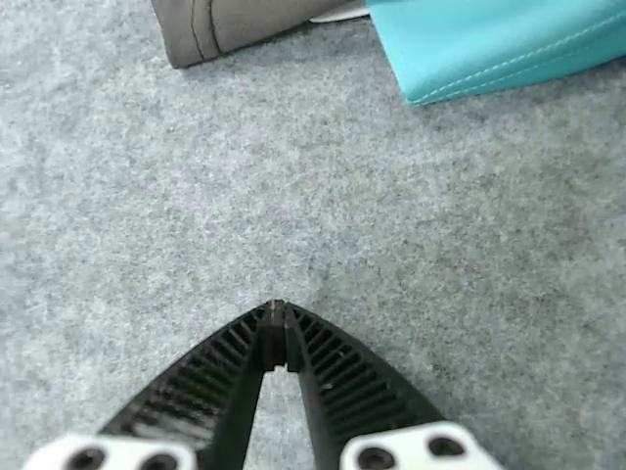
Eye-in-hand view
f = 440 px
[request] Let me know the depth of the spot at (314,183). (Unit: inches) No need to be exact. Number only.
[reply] 6
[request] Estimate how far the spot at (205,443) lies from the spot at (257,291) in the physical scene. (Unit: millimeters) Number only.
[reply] 68
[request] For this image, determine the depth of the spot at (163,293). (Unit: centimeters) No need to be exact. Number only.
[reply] 15
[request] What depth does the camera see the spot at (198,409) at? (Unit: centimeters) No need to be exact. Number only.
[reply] 9
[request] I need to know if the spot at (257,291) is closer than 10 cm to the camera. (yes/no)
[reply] no
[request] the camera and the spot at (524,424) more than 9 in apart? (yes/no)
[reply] no
